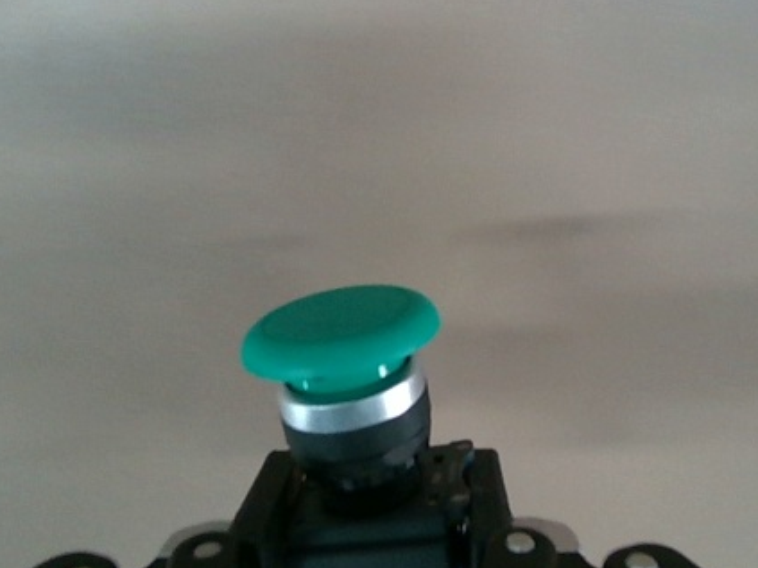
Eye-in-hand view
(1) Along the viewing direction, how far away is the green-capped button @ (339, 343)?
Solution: about 4.9 in
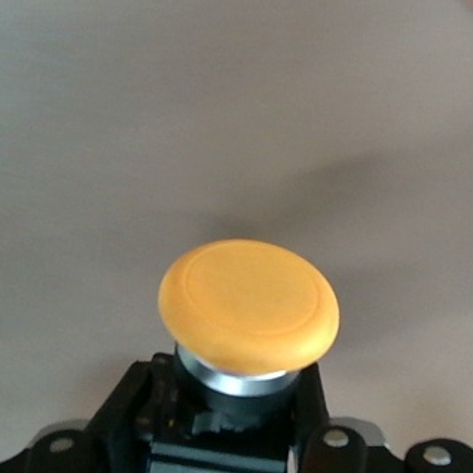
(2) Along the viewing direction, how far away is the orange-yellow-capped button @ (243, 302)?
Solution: about 5.0 in
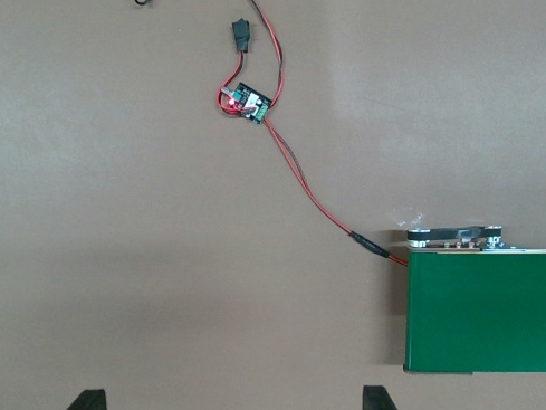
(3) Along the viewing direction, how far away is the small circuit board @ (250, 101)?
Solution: about 21.9 in
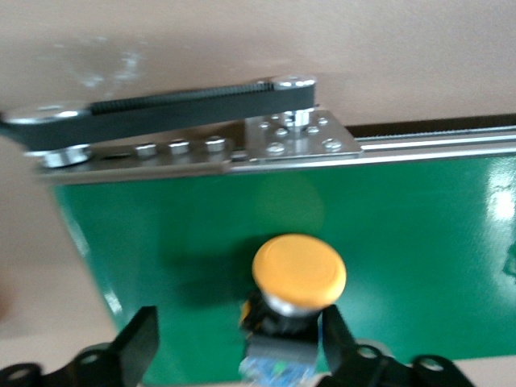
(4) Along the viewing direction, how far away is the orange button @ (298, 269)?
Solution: about 5.4 in
